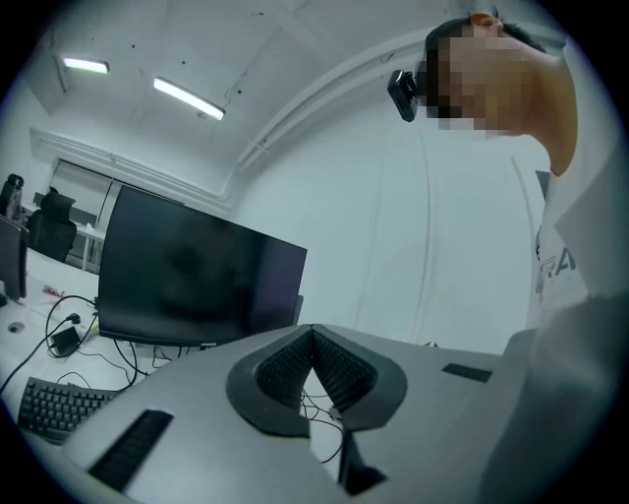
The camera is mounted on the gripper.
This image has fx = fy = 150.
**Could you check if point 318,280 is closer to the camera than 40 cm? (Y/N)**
N

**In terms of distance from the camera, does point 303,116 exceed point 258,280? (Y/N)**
Y

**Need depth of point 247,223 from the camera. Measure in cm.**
approximately 233.5 cm

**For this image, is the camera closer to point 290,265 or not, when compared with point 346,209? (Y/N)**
Y

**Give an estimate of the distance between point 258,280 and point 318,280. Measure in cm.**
approximately 61.6 cm

